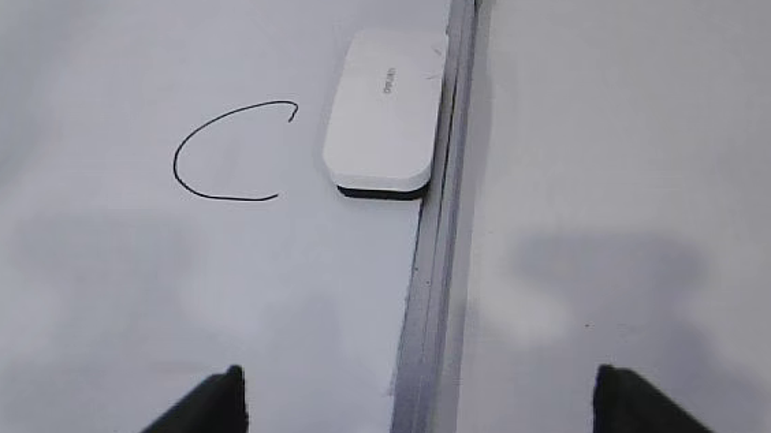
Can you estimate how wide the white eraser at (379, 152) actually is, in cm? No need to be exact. Roughly 6 centimetres
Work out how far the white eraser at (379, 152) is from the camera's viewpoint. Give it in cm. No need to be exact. Roughly 37 centimetres
